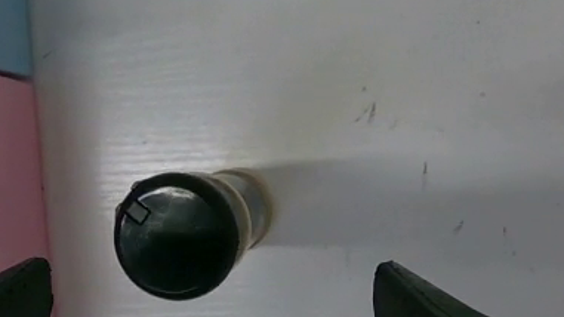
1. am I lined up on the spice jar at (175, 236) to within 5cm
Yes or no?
Yes.
